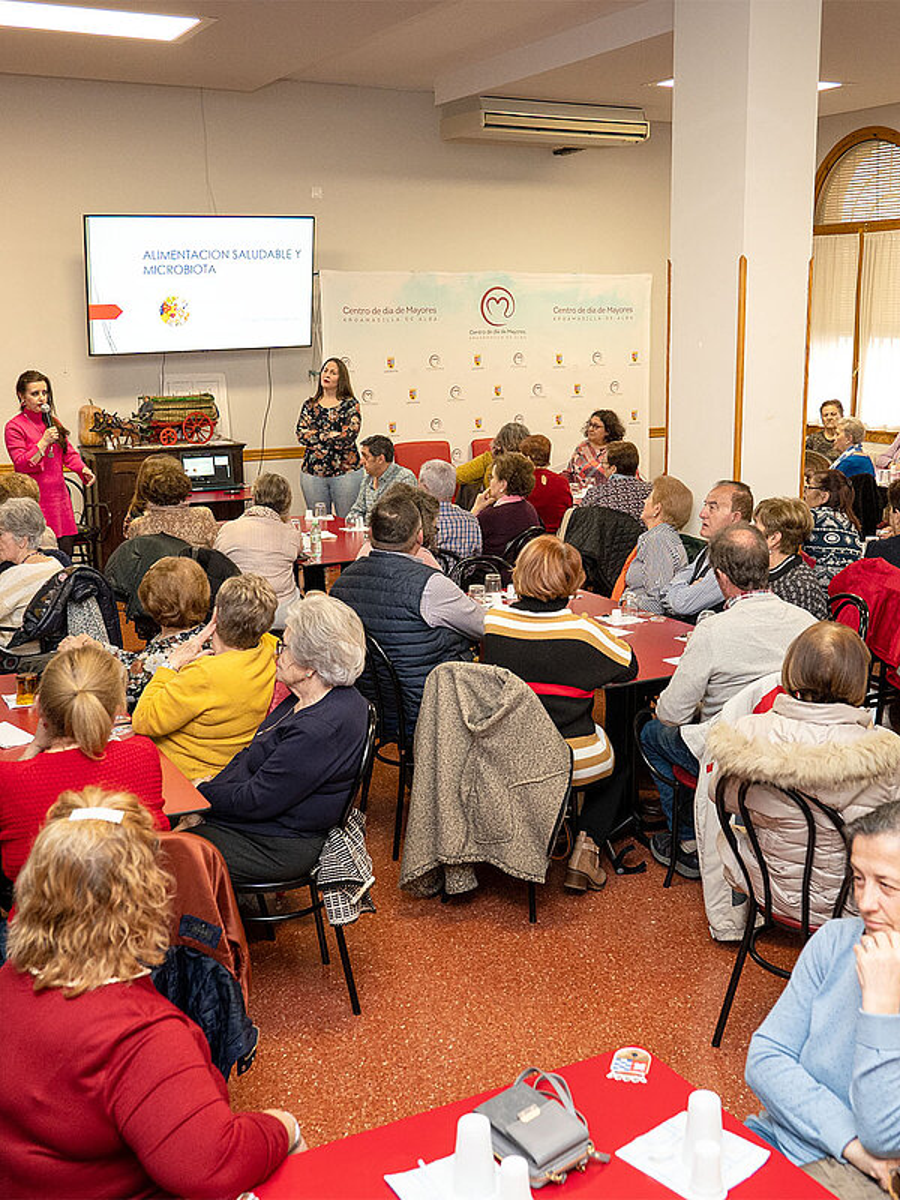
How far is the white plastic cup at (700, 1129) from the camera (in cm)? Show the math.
Endpoints: (693, 1090), (688, 1162)
True span ≈ 10.3 cm
Span in the image = √((693 − 688)² + (1162 − 1090)²) = 72 px
Focal length ≈ 1250 px
Depth = focal length × true span ÷ span in the image = 1250 × 10.3 ÷ 72 = 178.8 cm
